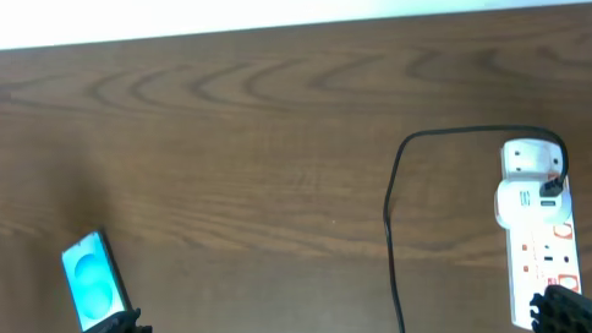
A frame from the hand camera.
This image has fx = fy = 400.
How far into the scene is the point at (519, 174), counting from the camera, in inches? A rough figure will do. About 17 in
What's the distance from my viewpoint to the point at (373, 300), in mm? About 446 mm
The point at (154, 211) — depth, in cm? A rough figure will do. About 58 cm
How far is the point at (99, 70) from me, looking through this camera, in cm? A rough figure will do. About 72 cm
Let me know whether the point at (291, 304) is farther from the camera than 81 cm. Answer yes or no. No
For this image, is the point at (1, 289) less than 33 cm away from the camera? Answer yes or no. No
